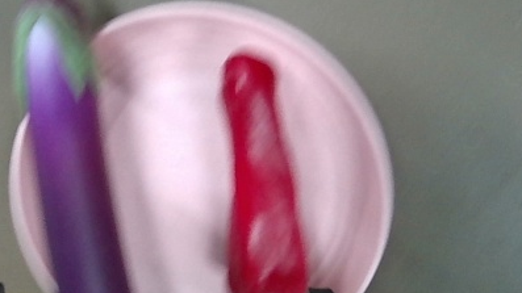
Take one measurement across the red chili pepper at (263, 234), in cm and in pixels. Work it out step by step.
Actual size: about 3.4 cm
Edge pixels: (229, 235), (301, 233)
Size in the image = sqrt((301 - 229)^2 + (235 - 233)^2) = 72 px
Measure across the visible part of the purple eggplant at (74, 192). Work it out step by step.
Actual size: about 3.3 cm
Edge pixels: (40, 200), (108, 186)
Size in the image = sqrt((108 - 40)^2 + (200 - 186)^2) = 69 px
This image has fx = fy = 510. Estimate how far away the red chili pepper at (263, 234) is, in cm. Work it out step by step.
Depth = focal length * actual size / size in the image = 510 * 3.4 / 72 = 24.1 cm
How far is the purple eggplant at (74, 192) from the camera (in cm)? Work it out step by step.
Depth = focal length * actual size / size in the image = 510 * 3.3 / 69 = 24.4 cm
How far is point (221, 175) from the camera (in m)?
0.279
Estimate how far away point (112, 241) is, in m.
0.249
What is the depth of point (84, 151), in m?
0.237
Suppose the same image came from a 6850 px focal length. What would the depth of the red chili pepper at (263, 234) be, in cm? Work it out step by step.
Depth = focal length * actual size / size in the image = 6850 * 3.4 / 72 = 323.5 cm
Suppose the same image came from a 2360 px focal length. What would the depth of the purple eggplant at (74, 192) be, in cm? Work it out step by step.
Depth = focal length * actual size / size in the image = 2360 * 3.3 / 69 = 112.9 cm
